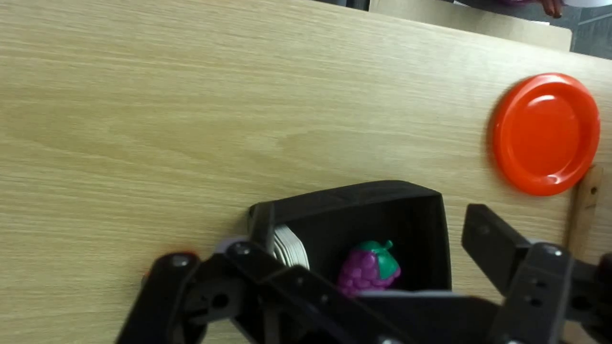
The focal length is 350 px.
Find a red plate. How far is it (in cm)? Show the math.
Location: (547, 134)
Opposite edges: (516, 189), (572, 77)
Size in pixels = √((572 − 516)² + (189 − 77)²) = 125 px
Physical size ≈ 13.4 cm
Depth = focal length × physical size ÷ size in pixels = 350 × 13.4 ÷ 125 = 37.5 cm
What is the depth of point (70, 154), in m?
0.29
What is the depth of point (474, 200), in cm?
39.1
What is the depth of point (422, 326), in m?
0.09
